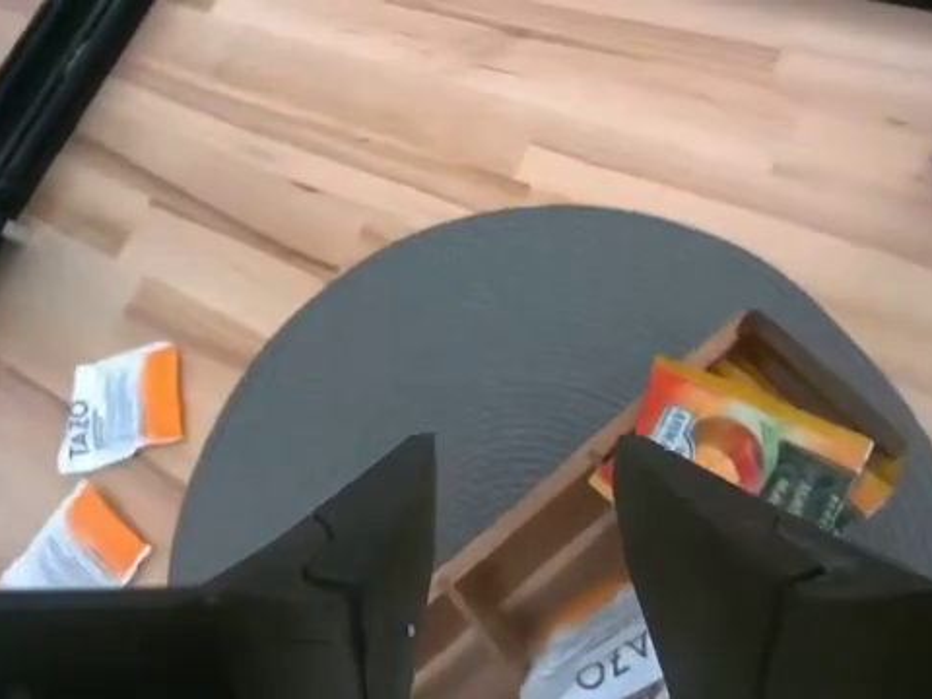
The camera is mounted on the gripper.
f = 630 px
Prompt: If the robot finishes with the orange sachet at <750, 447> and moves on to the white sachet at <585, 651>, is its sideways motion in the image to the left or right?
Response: left

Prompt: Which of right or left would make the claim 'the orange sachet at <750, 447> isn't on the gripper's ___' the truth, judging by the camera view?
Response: left

